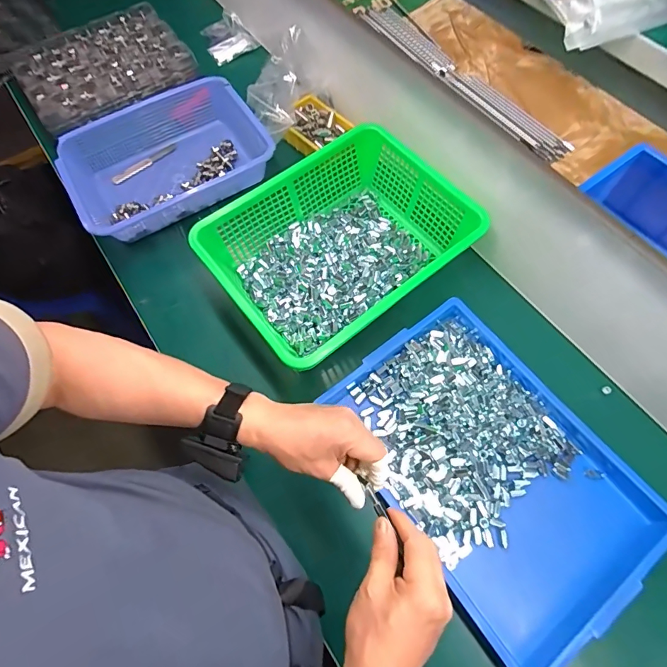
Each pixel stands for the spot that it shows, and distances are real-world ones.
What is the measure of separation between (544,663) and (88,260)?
3.850ft

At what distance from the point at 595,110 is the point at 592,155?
0.448 feet

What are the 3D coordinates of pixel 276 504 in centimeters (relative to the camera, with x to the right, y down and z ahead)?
(-7.8, 23.5, 57.2)

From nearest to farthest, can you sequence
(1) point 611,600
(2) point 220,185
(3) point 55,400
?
(3) point 55,400
(1) point 611,600
(2) point 220,185

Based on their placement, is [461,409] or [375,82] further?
[375,82]

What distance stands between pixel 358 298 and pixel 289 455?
1.043ft

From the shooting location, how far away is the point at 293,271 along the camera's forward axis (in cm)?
67.9

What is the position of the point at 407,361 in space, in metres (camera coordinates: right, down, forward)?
(0.115, 0.043, 0.636)

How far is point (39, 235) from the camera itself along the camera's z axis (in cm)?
91.8

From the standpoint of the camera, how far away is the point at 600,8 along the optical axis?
28.1 centimetres

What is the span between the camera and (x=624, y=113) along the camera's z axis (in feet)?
2.794

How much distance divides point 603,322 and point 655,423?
16.1 centimetres

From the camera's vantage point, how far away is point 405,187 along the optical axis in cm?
73.8

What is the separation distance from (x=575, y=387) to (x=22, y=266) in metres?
1.189

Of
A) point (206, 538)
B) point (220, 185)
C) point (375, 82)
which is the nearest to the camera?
point (206, 538)

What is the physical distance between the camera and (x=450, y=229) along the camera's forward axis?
70.5 cm

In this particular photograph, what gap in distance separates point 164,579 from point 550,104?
3.490 ft

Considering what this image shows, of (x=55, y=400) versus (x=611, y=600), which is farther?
(x=611, y=600)

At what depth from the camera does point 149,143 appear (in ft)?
2.775

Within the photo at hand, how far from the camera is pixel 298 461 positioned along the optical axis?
39.9cm

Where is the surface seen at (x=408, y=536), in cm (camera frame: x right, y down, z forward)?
(6.6, 17.9, 36.6)

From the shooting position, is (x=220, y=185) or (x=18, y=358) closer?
(x=18, y=358)

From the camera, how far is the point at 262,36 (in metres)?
0.999
